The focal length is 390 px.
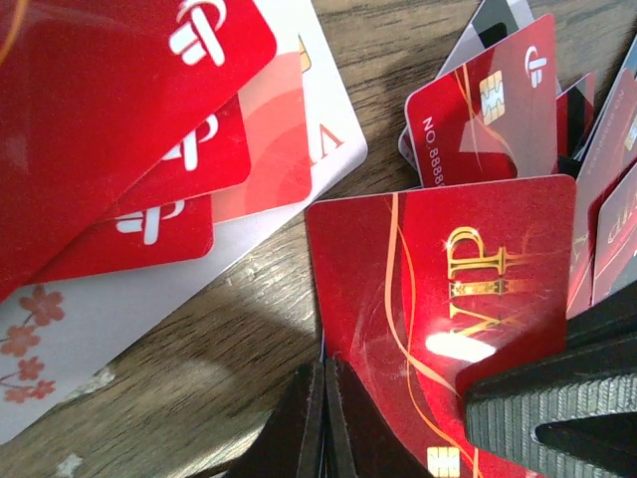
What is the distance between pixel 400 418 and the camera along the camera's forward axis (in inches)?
3.79

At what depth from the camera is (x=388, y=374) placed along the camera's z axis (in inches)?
3.68

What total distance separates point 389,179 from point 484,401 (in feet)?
0.18

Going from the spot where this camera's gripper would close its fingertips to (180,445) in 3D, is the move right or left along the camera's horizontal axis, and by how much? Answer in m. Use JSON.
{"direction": "left", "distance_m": 0.030}

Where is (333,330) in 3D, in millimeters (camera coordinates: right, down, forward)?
(3, 20, 90)

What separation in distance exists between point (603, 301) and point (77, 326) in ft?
0.37

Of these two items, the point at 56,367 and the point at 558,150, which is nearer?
the point at 56,367

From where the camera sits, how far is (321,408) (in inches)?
2.82

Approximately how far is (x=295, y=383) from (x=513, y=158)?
0.08 meters

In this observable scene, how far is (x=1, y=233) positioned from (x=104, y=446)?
0.146 ft

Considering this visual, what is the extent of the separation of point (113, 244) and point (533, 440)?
9.4 centimetres

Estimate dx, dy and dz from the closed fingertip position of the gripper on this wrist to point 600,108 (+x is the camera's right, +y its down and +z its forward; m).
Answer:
(0.095, -0.081, 0.038)

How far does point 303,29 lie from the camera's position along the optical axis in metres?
0.07

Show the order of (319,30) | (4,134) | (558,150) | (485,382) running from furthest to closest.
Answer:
(558,150) > (485,382) > (319,30) > (4,134)

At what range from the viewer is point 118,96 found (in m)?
0.05

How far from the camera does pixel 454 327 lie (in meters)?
0.09

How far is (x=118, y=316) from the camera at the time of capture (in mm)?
66

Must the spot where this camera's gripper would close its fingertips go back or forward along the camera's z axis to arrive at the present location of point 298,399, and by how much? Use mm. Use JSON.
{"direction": "back", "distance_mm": 23}

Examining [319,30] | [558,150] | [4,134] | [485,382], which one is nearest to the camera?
[4,134]

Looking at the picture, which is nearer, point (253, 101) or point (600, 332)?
point (253, 101)

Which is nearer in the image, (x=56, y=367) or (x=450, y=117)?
(x=56, y=367)

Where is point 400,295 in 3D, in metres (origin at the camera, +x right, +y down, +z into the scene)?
(0.017, 0.012, 0.087)

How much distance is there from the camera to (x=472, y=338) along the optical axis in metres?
0.09

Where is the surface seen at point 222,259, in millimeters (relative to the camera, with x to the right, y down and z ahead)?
(-19, 3, 73)

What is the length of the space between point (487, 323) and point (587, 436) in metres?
0.04

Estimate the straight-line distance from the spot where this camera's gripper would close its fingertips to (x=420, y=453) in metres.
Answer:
0.03

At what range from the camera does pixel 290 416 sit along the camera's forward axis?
0.07 metres
